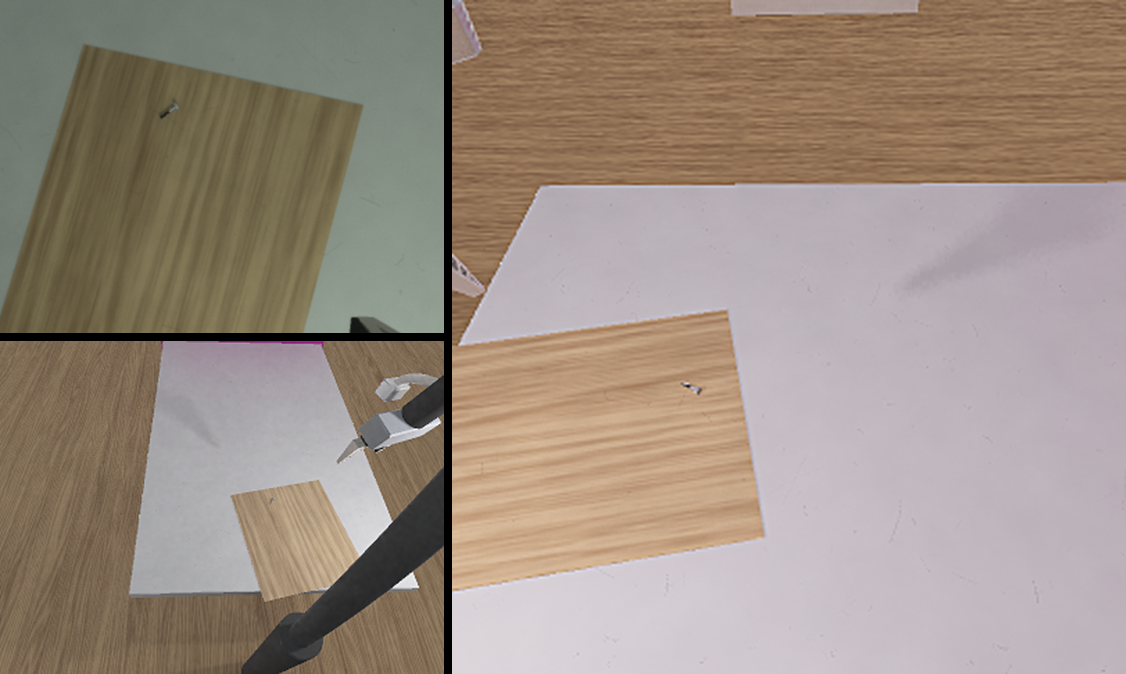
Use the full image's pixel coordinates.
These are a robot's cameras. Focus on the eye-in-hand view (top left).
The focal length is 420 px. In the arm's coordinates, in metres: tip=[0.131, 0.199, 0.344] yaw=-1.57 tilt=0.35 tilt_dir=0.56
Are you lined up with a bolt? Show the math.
Bolt: at (170, 110)
Going straight down, the gripper lands at: (230, 247)
Error right in the picture: about -0.053 m
Error up in the picture: about 0.117 m
Picture right, in the arm's axes = (cos(yaw), sin(yaw)) = (cos(-1.57), sin(-1.57)) = (0.001, -1.000)
Picture up, in the arm's axes = (-sin(yaw), cos(yaw)) = (1.000, 0.001)
Move = error right * picture right + error up * picture up = -0.053 * (0.001, -1.000) + 0.117 * (1.000, 0.001) = (0.117, 0.053) m
Target = tip + move = (0.131, 0.199) + (0.117, 0.053) = (0.248, 0.252) m
Length of the move = sqrt(0.117^2 + 0.053^2) = 0.128 m
Lined up (within 0.02 m)? 0.128 >= 0.02, so no
